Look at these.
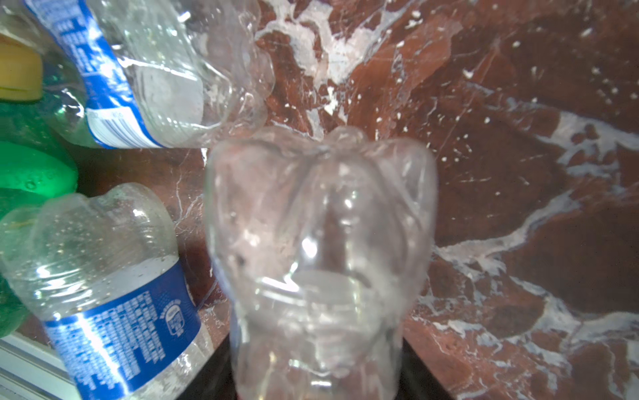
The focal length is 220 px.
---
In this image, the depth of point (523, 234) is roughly 4 inches.
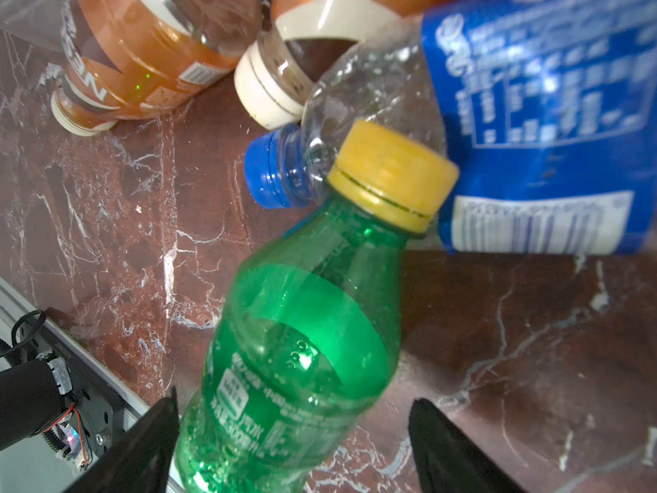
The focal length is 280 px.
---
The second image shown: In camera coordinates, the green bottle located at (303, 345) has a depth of 3 inches.
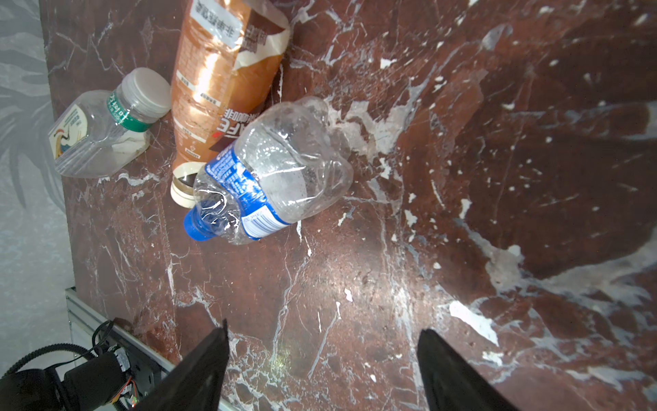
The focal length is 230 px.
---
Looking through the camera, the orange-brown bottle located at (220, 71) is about 5 inches away.
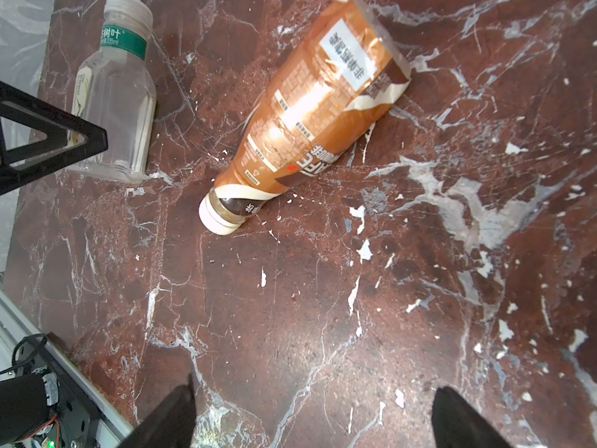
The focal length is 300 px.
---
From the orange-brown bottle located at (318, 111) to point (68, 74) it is 19 inches.
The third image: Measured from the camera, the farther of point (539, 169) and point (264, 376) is point (264, 376).
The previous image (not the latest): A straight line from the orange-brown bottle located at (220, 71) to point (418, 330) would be 7 inches long.
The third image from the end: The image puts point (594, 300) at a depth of 4 inches.
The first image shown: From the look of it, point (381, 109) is 4 inches from the camera.
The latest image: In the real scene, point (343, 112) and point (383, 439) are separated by 7 inches, point to point.
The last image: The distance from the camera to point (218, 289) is 10 inches.
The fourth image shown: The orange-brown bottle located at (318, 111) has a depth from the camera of 6 inches.
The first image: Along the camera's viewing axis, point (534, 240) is 4 inches out.
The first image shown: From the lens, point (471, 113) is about 4 inches away.
